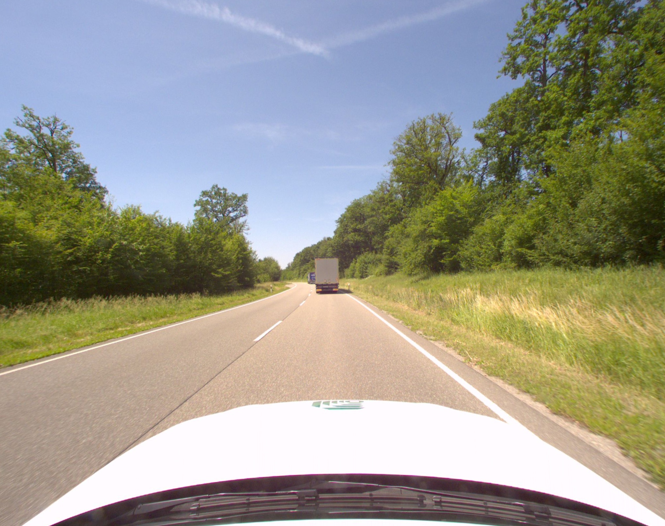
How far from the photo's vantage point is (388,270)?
158 feet

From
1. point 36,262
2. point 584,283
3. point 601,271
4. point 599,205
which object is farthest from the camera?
point 36,262

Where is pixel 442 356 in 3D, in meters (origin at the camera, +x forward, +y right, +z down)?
(6.20, 2.16, 1.81)

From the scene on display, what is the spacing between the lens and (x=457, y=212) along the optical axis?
81.9 ft

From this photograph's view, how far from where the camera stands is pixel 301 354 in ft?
21.5

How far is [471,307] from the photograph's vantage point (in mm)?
10587

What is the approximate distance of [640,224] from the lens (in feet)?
33.2

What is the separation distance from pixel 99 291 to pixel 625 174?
25.3 metres

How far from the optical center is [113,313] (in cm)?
1326

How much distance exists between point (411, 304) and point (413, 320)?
19.1ft

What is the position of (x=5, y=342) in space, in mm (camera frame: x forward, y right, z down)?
(8432, -8668, 2075)

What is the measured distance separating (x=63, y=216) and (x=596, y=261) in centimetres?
2540

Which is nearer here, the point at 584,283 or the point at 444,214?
the point at 584,283

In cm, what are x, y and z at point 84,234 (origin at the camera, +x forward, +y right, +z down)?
(1841, -1414, -157)

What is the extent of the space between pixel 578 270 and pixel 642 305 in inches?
224

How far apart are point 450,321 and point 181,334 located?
8.95m

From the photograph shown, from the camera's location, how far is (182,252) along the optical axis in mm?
30910

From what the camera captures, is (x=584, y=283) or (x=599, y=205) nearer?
(x=584, y=283)

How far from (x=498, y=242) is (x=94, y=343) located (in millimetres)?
18591

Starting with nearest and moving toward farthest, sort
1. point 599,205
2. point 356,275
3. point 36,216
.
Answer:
point 599,205, point 36,216, point 356,275

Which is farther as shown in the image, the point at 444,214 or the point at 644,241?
the point at 444,214

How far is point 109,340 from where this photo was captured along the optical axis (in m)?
8.66

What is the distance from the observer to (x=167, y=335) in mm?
9563
